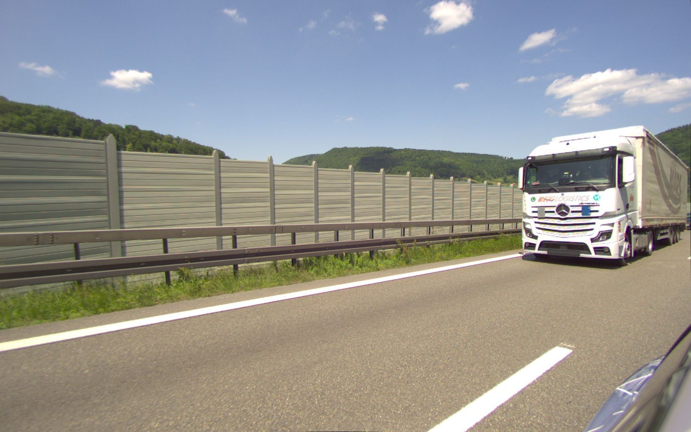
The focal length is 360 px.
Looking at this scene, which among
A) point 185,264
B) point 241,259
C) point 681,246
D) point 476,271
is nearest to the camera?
point 185,264

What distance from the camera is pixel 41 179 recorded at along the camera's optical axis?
8.59m

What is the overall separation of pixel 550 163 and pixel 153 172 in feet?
41.5

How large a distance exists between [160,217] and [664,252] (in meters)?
17.4

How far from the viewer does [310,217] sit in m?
14.2

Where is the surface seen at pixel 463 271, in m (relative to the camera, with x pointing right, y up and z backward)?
(3.02, -1.41, -8.84)

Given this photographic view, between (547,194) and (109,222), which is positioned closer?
(109,222)

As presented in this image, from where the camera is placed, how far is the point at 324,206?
47.9 ft

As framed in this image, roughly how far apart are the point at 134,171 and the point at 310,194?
616cm

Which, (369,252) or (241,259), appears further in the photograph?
(369,252)

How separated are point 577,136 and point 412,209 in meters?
8.23

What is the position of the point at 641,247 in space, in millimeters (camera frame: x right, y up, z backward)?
(9157, -1035, -10892)

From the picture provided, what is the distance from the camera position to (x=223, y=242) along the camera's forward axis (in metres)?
11.9

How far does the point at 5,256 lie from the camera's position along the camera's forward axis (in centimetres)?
811

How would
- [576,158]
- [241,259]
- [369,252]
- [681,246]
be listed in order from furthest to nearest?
[681,246] → [576,158] → [369,252] → [241,259]

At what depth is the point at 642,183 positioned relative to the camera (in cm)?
1111

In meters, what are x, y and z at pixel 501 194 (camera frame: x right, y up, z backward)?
(11.11, 1.18, -24.67)

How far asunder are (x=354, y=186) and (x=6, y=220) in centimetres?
1122

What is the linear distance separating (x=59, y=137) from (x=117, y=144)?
4.10ft

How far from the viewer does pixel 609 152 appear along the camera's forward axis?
9606 millimetres

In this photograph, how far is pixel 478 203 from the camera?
22627 millimetres

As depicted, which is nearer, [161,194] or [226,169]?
[161,194]

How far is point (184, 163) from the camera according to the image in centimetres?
1100
